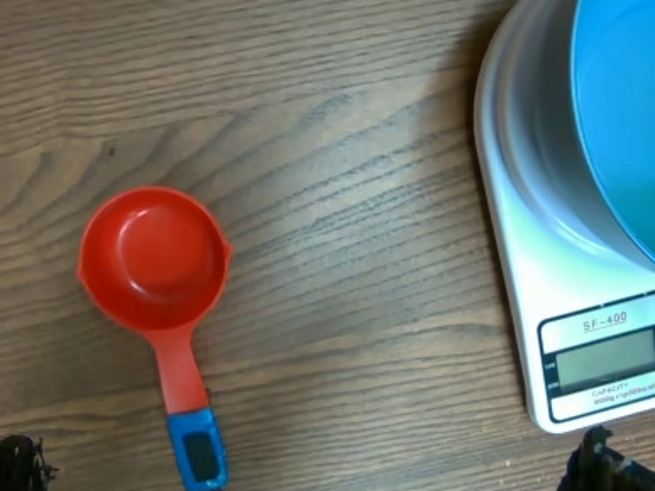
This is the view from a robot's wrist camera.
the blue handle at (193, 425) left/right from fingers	left: 5.6cm
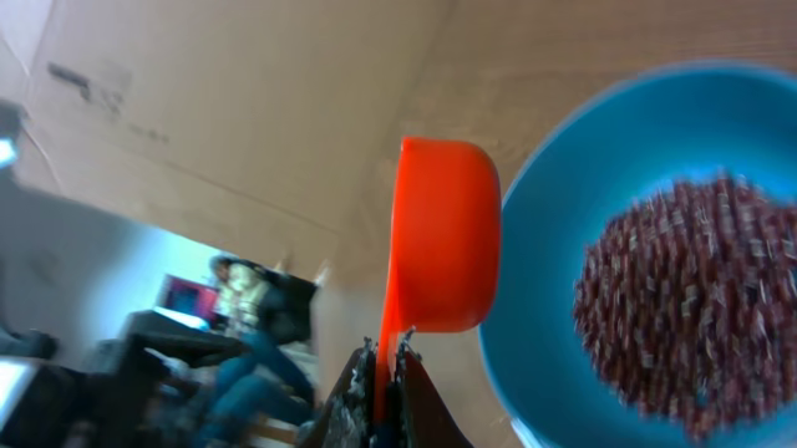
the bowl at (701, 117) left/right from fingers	right: 13.4cm
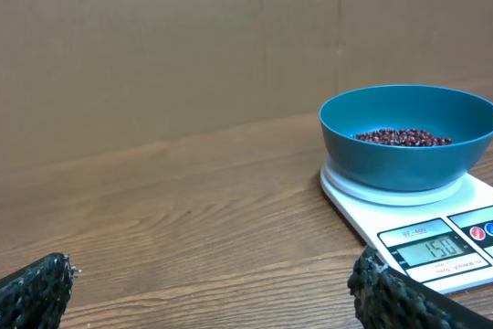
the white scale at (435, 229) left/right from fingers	right: 20.8cm
